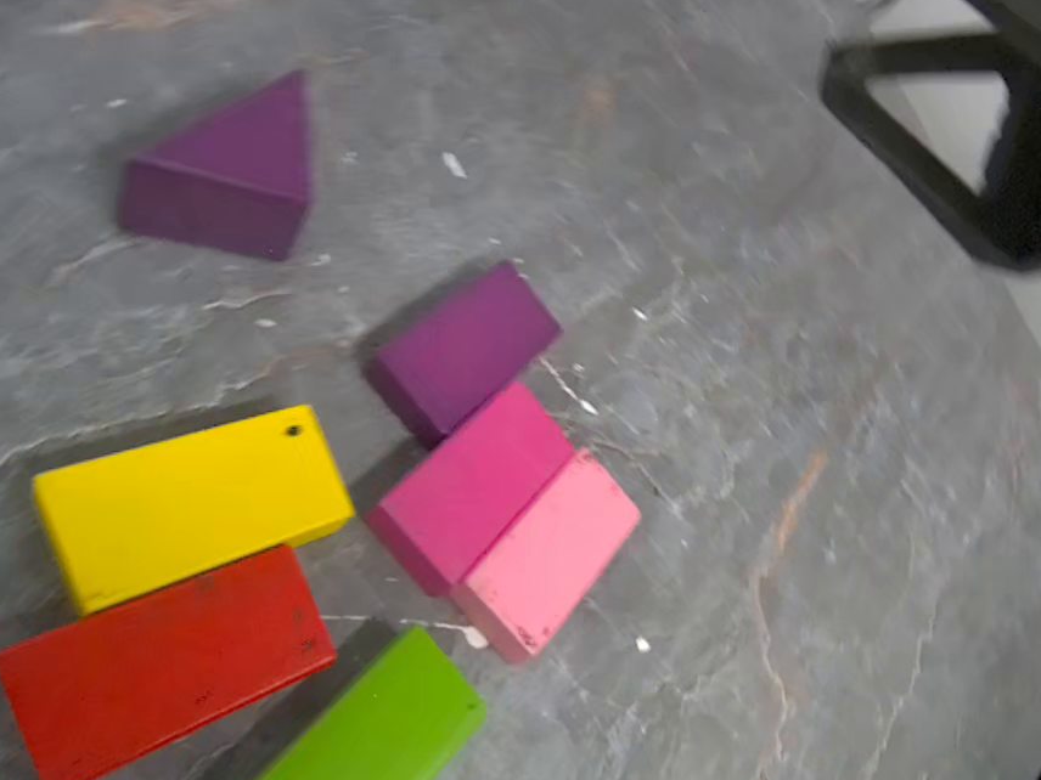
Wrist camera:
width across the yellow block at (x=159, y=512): 30 mm.
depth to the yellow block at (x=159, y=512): 184 mm.
